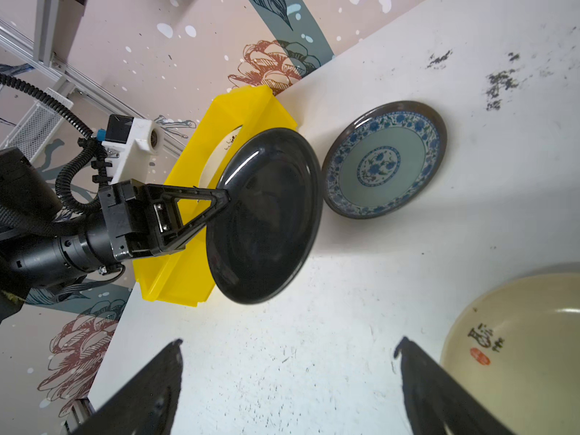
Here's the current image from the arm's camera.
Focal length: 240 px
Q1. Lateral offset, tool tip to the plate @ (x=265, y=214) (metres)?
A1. left: 0.027 metres

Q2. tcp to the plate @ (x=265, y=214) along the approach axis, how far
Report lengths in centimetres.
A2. 15.0 centimetres

